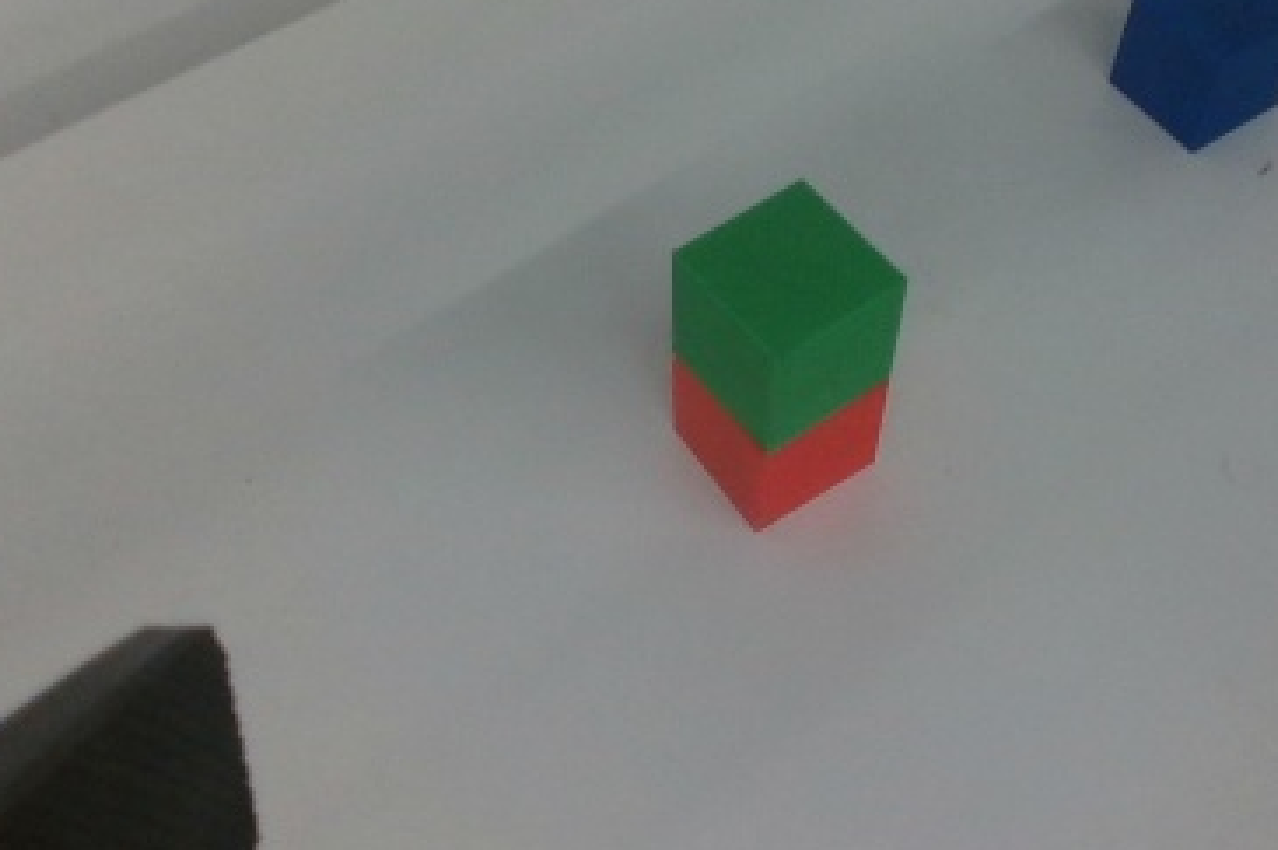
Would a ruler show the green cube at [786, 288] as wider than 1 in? Yes.
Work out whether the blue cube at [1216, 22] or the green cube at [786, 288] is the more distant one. The blue cube.
